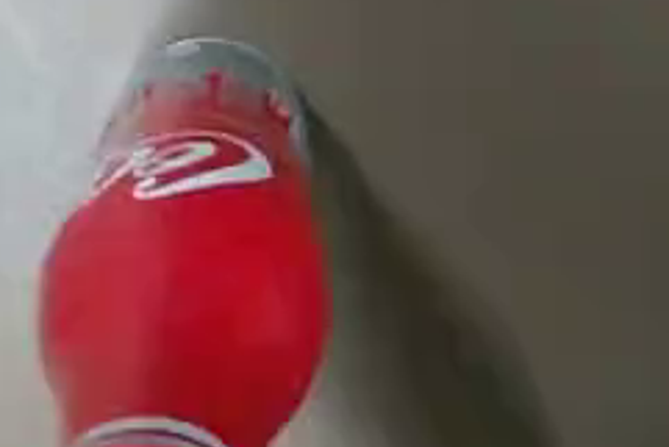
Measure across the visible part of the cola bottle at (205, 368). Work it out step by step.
True size ≈ 4.2 cm
Endpoints: (43, 359), (312, 375)
Size in the image = √((312 - 43)² + (375 - 359)²) = 269 px
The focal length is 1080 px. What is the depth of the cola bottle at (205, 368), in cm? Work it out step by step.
Distance = focal length × true size / size in the image = 1080 × 4.2 / 269 = 16.9 cm
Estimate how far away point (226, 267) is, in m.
0.163
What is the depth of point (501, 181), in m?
0.292
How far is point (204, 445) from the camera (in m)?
0.133
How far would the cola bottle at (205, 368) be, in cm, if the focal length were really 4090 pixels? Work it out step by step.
Distance = focal length × true size / size in the image = 4090 × 4.2 / 269 = 63.9 cm
